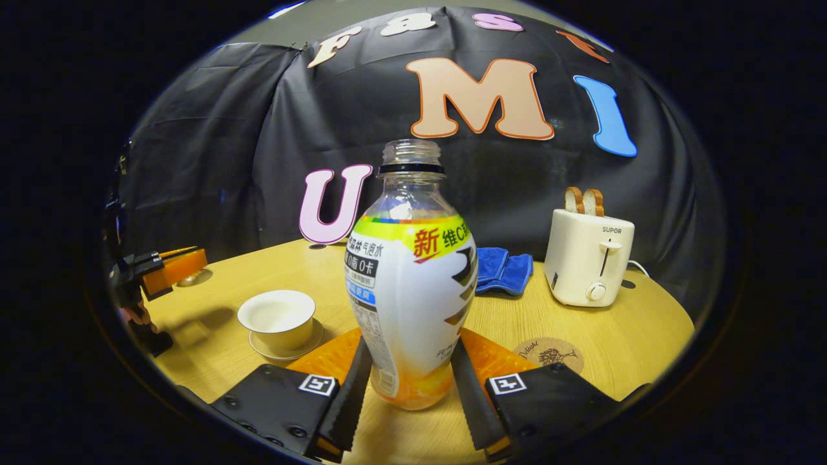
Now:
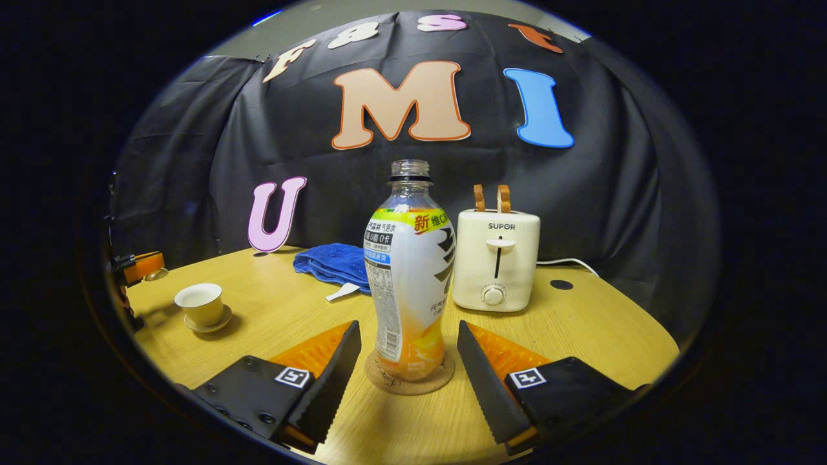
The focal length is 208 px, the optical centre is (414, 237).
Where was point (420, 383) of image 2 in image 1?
hidden
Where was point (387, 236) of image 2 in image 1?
moved
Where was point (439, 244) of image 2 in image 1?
moved
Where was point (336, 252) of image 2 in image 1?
hidden
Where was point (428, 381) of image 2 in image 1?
hidden
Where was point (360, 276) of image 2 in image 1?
hidden
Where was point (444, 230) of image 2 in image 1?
moved
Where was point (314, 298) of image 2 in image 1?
hidden
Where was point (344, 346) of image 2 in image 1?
on the gripper
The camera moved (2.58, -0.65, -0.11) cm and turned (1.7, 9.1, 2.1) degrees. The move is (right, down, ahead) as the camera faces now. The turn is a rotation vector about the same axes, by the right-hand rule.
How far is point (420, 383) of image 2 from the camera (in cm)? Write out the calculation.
Same point in image 1: hidden, so can't triangulate
Depth by eye ≈ 13.9 cm
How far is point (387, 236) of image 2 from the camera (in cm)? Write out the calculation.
Same point in image 1: it moved, so can't triangulate
Depth by eye ≈ 10.3 cm
